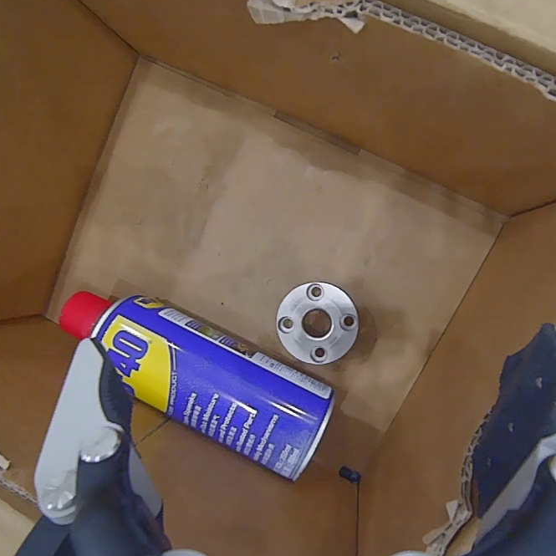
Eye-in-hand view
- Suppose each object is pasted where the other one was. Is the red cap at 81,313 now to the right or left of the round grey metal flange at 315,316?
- Right.
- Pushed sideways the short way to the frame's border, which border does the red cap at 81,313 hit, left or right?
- Left.
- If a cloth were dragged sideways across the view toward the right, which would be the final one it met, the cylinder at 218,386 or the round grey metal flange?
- The round grey metal flange.
